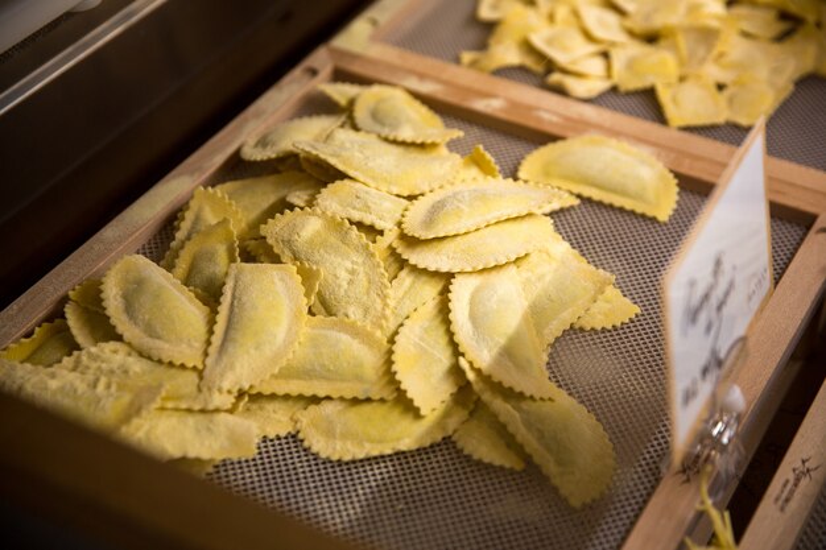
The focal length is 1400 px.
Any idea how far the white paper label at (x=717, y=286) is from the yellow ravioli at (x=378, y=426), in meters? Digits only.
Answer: 0.163
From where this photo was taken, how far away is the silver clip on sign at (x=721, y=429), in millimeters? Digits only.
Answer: 602
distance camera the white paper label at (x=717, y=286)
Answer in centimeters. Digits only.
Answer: 56.2
